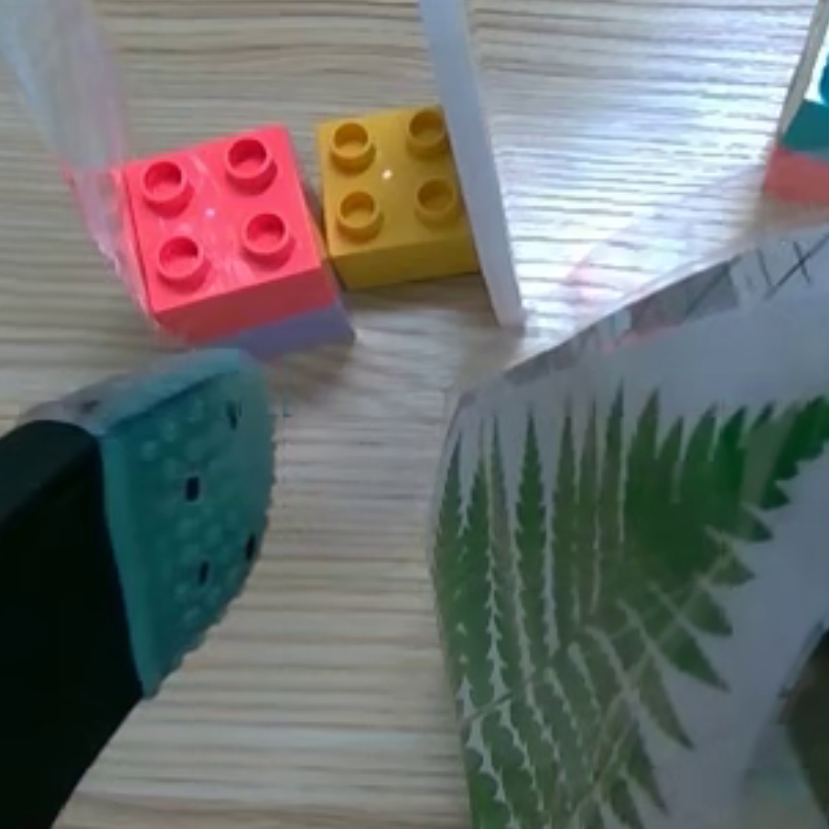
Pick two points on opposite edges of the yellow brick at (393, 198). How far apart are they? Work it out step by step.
Actual span ≈ 3.6 cm
Edges: (380, 112), (406, 281)
Span in the image = sqrt((406 - 380)^2 + (281 - 112)^2) = 171 px
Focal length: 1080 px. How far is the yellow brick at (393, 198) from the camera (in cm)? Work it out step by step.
Depth = focal length * actual span / span in the image = 1080 * 3.6 / 171 = 22.7 cm
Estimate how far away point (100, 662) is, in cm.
11.0
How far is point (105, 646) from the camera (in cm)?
11.1
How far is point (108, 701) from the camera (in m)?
0.113
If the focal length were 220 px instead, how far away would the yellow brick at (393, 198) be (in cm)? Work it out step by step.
Depth = focal length * actual span / span in the image = 220 * 3.6 / 171 = 4.6 cm
